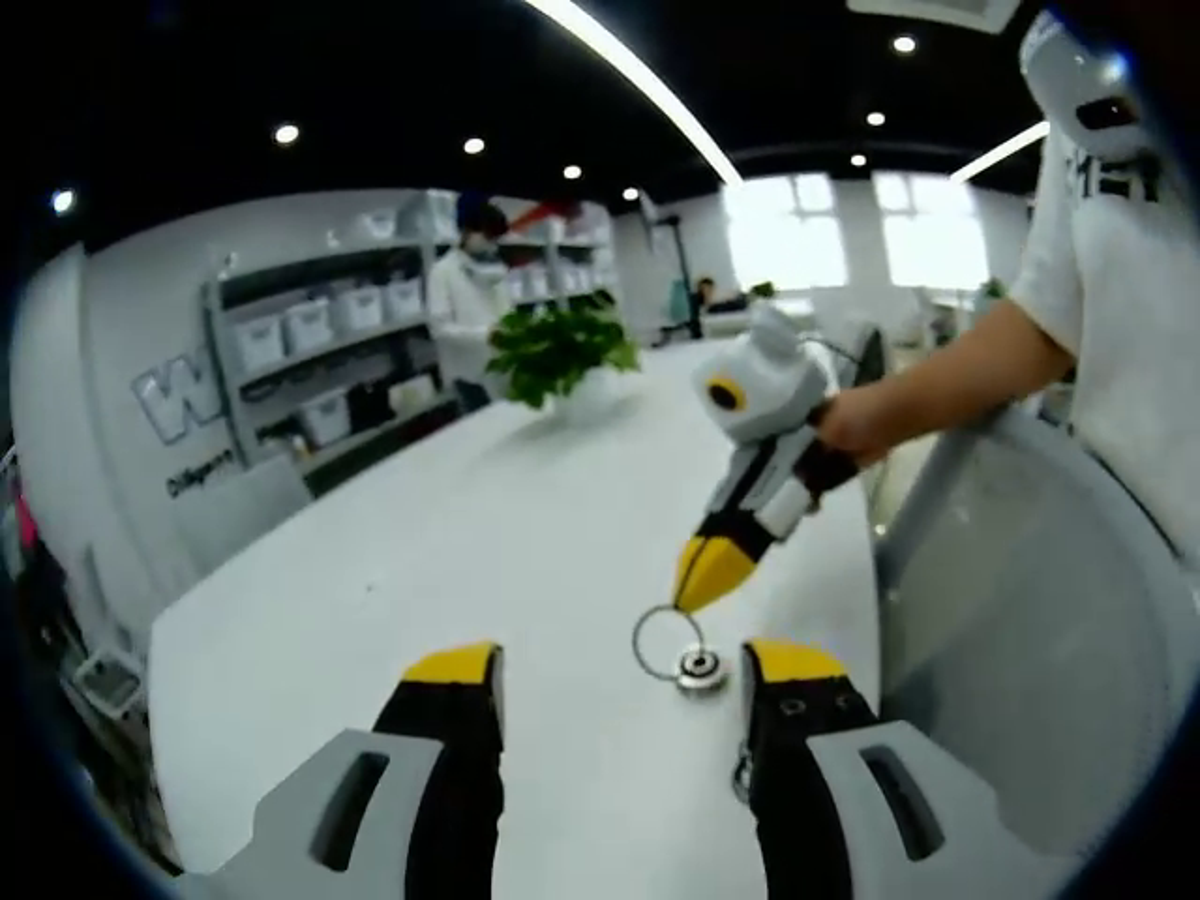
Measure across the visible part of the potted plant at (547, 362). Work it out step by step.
Physical span ~ 30.6 cm
Endpoints: (506, 391), (612, 317)
Span in the image = sqrt((612 - 506)**2 + (391 - 317)**2) = 129 px
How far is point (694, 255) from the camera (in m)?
4.597
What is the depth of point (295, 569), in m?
0.541
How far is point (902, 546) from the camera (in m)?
0.313
